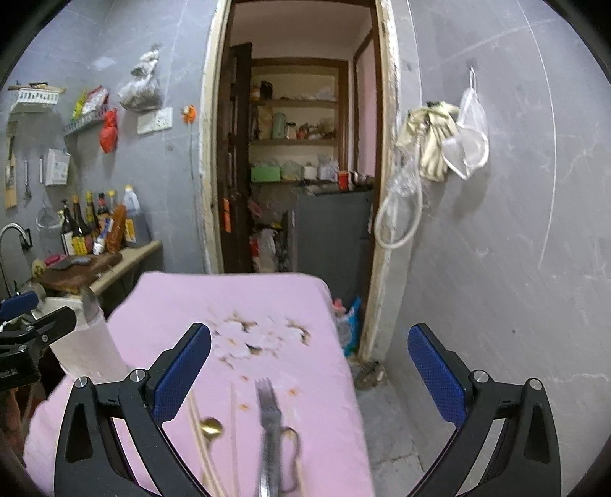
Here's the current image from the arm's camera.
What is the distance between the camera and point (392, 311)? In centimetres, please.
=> 105.0 cm
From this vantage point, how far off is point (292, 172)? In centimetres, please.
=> 200.2 cm
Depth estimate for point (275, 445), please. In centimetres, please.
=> 19.8 cm
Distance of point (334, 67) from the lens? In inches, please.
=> 63.1 in
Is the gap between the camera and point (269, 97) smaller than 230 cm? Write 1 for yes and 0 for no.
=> 1
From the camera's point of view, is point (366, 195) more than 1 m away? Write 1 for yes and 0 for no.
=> 1
